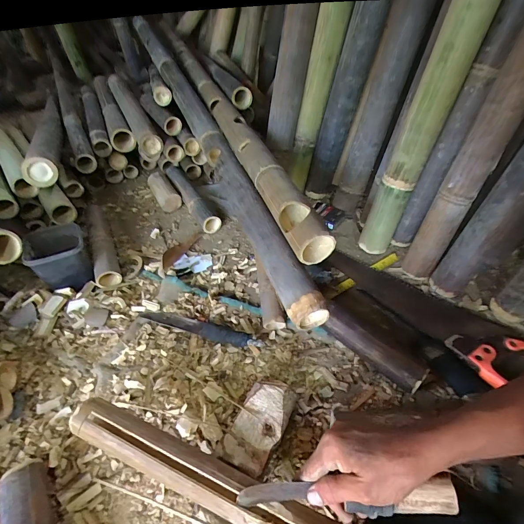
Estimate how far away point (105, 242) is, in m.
0.80
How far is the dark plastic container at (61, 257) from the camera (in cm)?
73.6
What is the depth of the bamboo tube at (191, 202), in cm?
94.5
